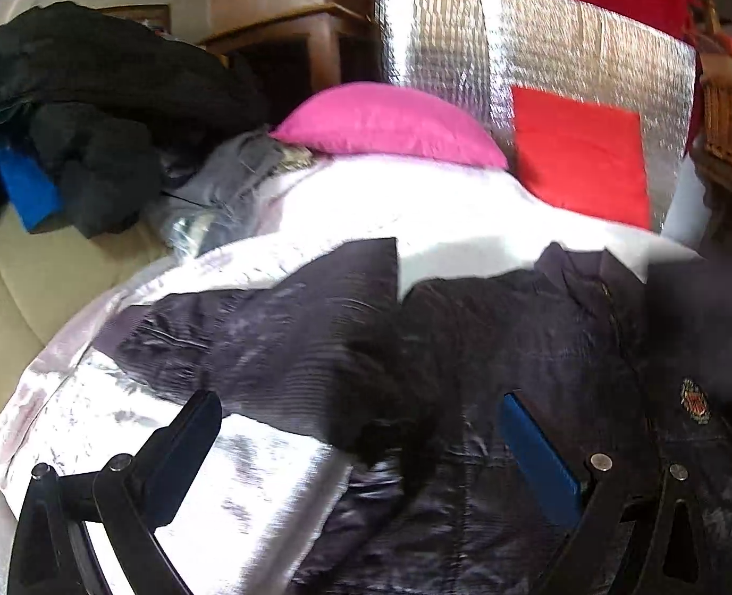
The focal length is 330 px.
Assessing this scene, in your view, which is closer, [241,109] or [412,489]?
[412,489]

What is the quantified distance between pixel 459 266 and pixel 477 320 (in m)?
0.162

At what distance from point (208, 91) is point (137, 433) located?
51.6 cm

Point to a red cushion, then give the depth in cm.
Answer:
(582, 151), 65.1 cm

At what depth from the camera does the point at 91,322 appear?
0.333 meters

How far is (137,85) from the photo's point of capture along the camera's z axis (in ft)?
1.007

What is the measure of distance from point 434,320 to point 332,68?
30.74 inches

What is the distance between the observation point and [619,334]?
0.248 m

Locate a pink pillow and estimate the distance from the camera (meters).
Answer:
(387, 125), 0.514 meters

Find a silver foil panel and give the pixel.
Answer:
(519, 50)

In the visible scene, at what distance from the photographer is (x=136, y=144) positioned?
33.5 centimetres

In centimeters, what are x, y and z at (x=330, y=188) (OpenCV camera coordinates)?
(-6.4, -20.0, 57.5)

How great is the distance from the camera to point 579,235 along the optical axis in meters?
0.469

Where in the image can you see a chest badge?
(693, 401)

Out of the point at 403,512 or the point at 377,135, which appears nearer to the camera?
the point at 403,512

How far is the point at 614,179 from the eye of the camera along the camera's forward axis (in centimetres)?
61.8

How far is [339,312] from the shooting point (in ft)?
0.683

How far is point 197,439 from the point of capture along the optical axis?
8.2 cm

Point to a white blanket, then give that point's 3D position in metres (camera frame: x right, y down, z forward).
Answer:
(455, 209), at (0.153, -0.149, 0.525)

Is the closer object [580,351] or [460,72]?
[580,351]

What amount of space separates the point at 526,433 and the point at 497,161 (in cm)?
53.2

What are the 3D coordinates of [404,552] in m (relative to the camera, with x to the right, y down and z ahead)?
(0.022, 0.142, 0.141)

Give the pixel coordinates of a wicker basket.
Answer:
(723, 122)
